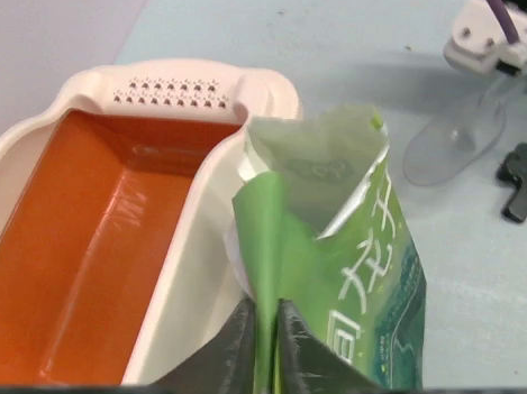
(1) For a narrow frame that holds only half the photo, right or left, which half should go in so the part of the litter box at (78,271) is excluded? Return JSON.
Solution: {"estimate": "right"}
(2) With x increasing rightward, is the step dx from the image centre to the litter box at (78,271) positive? Return JSON.
Solution: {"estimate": "no"}
